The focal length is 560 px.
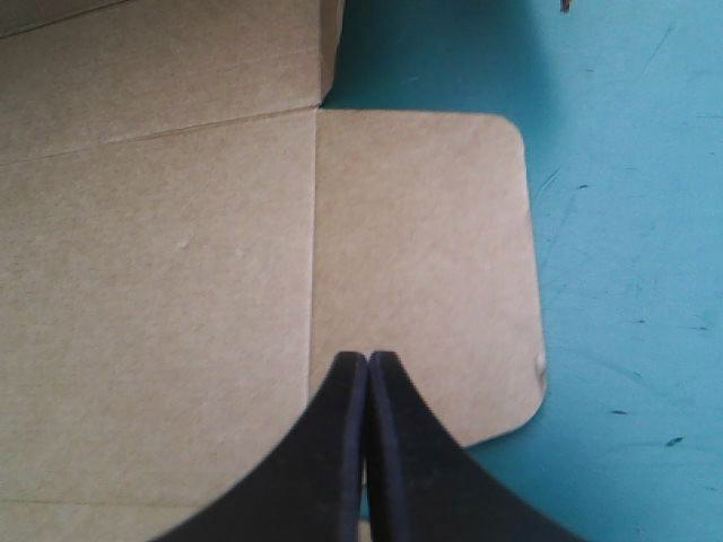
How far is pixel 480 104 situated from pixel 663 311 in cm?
11.5

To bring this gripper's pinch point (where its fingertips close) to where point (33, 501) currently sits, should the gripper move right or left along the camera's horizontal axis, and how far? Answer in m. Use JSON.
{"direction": "left", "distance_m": 0.150}

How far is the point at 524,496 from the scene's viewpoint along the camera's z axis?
0.20 metres

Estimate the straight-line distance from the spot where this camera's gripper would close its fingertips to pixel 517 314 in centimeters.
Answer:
11.4

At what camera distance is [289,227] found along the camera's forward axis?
26.1 centimetres

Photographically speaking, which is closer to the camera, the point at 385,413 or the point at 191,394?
the point at 385,413

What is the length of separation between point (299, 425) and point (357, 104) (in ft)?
0.69

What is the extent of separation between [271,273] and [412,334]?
72mm

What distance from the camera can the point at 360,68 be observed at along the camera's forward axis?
280 millimetres

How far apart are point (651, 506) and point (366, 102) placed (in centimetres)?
20.2

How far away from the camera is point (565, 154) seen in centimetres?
23.6

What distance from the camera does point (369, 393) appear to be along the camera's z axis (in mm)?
99

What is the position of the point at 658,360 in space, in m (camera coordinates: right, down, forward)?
(0.107, 0.042, 0.202)

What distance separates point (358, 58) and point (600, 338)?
0.569 feet

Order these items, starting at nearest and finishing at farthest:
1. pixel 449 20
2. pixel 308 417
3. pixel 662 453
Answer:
pixel 308 417 < pixel 662 453 < pixel 449 20

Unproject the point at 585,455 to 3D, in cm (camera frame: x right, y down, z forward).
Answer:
(7.9, 7.4, 19.9)

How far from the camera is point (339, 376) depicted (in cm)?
10.4

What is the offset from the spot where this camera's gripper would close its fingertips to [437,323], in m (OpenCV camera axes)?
(0.030, 0.000, 0.104)

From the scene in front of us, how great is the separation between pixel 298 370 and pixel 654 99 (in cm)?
18.6

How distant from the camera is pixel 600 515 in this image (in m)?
0.19

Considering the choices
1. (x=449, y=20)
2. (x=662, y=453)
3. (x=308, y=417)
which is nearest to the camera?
(x=308, y=417)

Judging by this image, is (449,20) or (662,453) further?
(449,20)

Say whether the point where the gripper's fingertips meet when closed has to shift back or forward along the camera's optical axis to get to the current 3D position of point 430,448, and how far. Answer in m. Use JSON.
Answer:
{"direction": "back", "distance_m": 0.041}

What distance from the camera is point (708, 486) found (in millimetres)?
185

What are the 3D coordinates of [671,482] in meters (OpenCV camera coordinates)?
(0.104, 0.080, 0.189)

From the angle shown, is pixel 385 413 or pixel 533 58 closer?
pixel 385 413

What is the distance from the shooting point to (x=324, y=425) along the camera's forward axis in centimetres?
8.7
